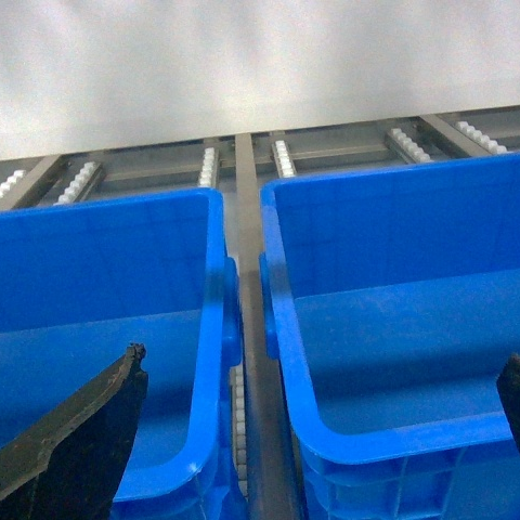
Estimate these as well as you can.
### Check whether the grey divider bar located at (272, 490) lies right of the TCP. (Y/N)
N

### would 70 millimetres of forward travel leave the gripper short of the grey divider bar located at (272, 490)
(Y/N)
Y

